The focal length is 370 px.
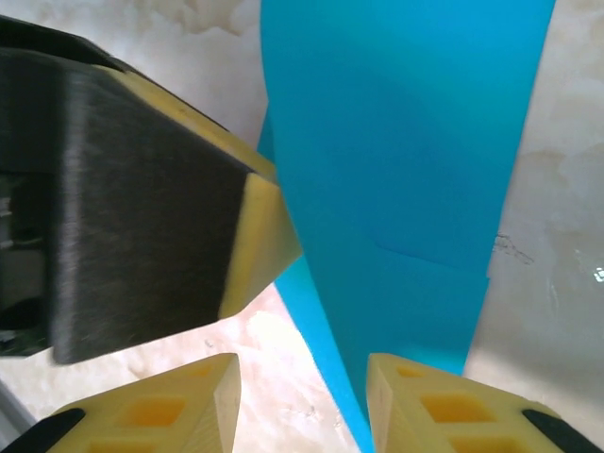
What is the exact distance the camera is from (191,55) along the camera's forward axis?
0.177 metres

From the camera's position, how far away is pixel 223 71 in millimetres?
168

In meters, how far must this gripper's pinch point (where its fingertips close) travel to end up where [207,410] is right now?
0.033

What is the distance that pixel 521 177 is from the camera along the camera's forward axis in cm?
11.3

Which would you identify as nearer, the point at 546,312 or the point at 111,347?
the point at 111,347

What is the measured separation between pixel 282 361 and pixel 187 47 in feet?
0.503

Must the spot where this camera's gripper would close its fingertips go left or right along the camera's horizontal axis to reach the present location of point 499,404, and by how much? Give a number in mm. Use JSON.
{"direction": "right", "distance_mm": 34}

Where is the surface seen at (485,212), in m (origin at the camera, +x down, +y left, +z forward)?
(-0.006, -0.059, 0.118)

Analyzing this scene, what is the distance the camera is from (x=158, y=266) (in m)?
0.071

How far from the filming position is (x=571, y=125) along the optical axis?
10.7cm

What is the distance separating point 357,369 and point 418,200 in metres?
0.067

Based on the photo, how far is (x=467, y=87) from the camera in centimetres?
11.9

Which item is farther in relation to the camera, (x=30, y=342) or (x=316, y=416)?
(x=316, y=416)

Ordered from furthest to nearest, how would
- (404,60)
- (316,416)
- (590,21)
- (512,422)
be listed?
1. (316,416)
2. (404,60)
3. (590,21)
4. (512,422)

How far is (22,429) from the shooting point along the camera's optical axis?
0.848 feet

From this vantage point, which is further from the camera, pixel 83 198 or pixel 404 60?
pixel 404 60

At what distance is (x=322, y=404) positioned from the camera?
0.148 m

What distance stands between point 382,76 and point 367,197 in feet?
0.143

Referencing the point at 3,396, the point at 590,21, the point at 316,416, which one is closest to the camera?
the point at 590,21

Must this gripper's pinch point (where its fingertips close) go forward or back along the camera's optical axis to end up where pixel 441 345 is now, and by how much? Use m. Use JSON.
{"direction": "forward", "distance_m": 0.032}

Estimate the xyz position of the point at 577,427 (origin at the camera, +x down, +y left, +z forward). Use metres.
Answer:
(0.057, -0.080, 0.107)

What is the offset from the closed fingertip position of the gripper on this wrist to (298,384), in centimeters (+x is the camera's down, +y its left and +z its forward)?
(2.8, 0.2, 5.9)

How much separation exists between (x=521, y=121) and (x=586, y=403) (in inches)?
3.33

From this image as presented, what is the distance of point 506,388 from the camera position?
115 mm

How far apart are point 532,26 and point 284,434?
173 millimetres

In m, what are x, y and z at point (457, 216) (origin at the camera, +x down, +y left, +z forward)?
(-0.005, -0.051, 0.123)
